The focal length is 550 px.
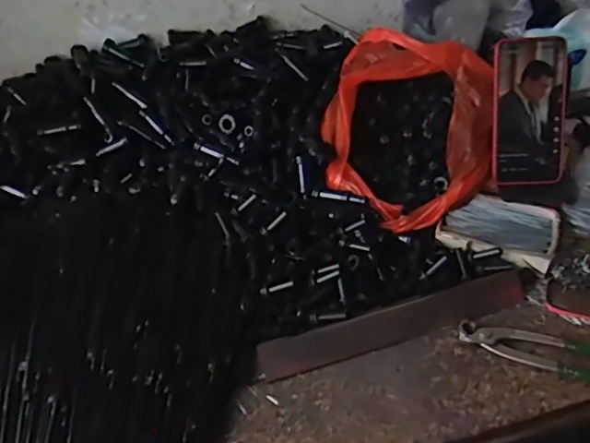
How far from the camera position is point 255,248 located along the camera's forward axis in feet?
2.062

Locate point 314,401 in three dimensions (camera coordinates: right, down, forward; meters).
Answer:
(0.019, 0.172, 0.533)

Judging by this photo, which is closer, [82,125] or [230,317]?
[230,317]

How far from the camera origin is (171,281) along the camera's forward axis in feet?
1.952

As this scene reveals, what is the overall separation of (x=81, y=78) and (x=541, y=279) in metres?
0.653

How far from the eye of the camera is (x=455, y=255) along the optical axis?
24.60 inches

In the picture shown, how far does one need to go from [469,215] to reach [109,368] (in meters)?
0.435

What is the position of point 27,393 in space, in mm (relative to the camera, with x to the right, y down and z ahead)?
(-241, 154, 498)

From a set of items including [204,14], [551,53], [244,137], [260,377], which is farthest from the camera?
[204,14]

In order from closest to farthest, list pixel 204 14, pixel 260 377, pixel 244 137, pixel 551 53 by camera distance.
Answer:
pixel 260 377, pixel 551 53, pixel 244 137, pixel 204 14

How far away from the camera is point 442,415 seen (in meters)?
0.510

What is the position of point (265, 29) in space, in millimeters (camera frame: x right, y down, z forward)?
(-46, -304, 878)

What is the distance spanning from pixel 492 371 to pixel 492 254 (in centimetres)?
13.4

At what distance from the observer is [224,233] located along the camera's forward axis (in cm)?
64.0

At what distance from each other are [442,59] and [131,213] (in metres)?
0.428

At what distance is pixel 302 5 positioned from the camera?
2.904ft

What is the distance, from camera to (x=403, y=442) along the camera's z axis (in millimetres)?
494

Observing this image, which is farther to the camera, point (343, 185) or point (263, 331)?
point (343, 185)

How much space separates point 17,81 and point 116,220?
31.0 centimetres

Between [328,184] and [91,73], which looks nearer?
[328,184]

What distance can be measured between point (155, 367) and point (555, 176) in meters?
0.491

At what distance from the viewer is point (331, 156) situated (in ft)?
2.222

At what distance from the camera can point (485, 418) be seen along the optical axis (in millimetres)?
504
